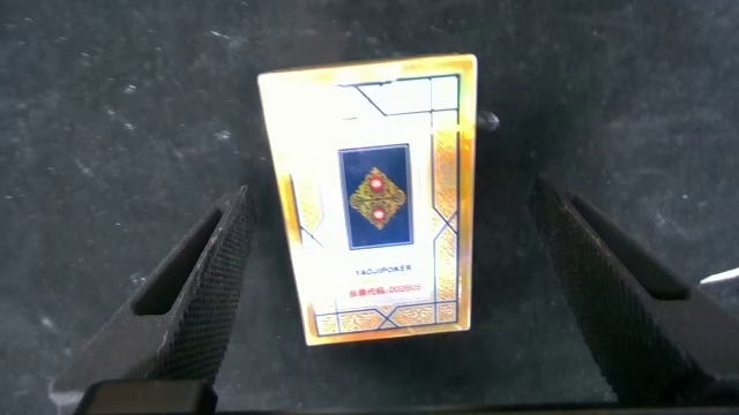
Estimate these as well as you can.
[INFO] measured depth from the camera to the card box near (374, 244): 12 cm
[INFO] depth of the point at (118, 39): 11 cm
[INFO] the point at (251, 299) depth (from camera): 15 cm
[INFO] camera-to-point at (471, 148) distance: 11 cm
